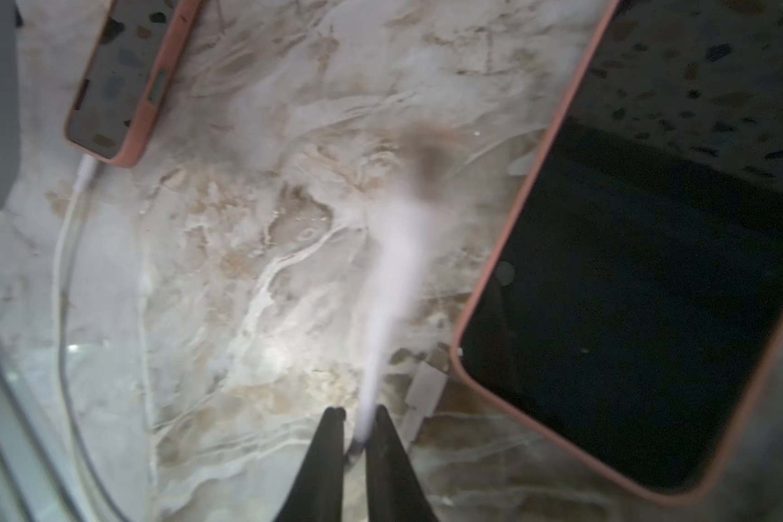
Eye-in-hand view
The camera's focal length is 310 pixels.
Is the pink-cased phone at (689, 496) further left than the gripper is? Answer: no
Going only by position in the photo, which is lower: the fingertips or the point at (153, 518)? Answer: the point at (153, 518)
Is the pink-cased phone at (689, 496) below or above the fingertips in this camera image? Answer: below
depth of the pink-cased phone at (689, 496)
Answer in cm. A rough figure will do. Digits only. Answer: 8
